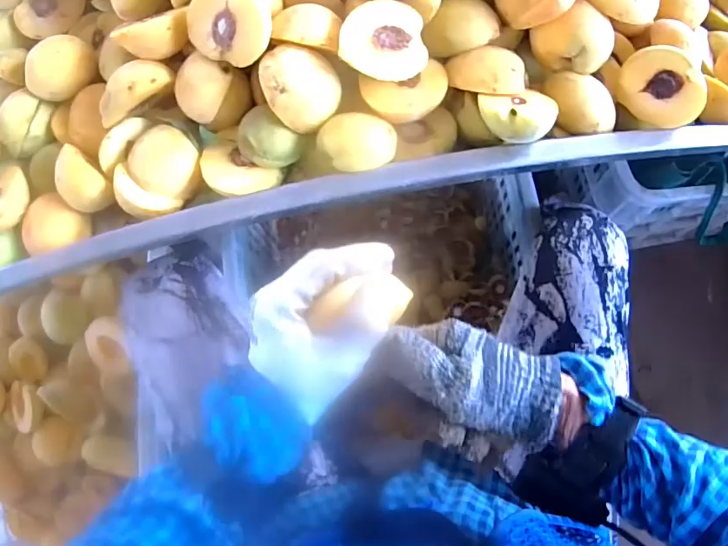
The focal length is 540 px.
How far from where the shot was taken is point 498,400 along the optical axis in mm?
313

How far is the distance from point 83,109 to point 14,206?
0.114m

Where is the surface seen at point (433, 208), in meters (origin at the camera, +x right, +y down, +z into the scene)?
(0.105, -0.099, 0.805)

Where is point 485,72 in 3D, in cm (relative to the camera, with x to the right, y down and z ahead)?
(9.7, -16.5, 40.9)

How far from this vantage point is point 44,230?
43.1cm

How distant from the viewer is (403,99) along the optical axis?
40.8cm

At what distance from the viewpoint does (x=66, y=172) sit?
42.6 cm

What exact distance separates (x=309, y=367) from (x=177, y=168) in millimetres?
232

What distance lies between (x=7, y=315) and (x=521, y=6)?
2.818 ft

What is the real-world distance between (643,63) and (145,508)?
52.6 cm

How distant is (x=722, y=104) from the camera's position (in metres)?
0.426

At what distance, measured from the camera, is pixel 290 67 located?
0.388 metres

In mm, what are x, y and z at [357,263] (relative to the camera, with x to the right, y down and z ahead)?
(-4, -5, 323)

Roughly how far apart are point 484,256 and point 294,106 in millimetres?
449

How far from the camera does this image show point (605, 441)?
299 millimetres

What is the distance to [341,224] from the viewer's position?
0.862 meters

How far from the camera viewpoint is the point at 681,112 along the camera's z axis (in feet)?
1.324
